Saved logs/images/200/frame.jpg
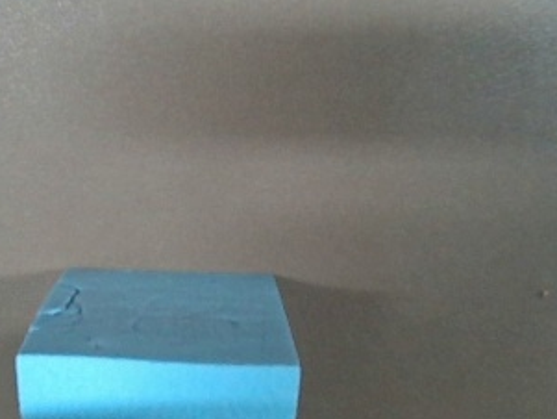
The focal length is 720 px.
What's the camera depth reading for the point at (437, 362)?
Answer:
21.5 cm
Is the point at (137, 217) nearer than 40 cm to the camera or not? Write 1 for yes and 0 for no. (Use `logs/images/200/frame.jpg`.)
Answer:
1
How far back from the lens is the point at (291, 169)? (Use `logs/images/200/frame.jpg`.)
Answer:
19.8 cm
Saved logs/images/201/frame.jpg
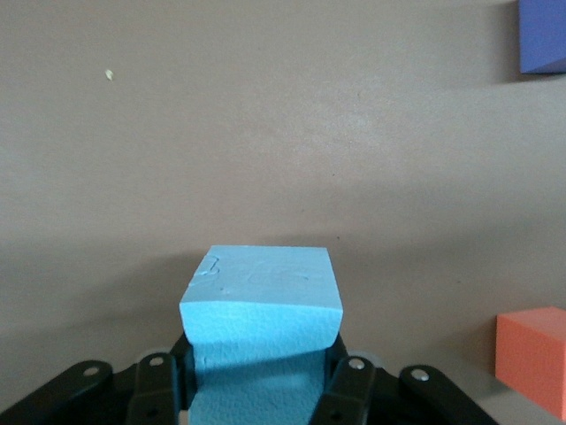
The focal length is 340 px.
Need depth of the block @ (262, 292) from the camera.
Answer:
12.3 cm
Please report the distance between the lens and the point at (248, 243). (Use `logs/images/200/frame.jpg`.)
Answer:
20.1 cm
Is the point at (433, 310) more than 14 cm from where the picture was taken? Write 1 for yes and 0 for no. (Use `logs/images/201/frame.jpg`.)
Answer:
1
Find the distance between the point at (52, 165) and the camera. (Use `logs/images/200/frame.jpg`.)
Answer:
19.1 cm
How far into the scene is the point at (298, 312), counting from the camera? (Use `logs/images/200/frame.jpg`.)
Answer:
20.7 cm
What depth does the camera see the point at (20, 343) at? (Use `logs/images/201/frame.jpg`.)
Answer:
21.2 cm
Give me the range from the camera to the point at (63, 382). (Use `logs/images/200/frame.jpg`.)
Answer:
13.5 cm
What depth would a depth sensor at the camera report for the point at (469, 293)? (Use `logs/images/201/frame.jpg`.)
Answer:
29.5 cm
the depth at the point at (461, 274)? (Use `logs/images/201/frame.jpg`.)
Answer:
29.2 cm
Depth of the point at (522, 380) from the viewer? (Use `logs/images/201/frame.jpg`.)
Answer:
28.1 cm
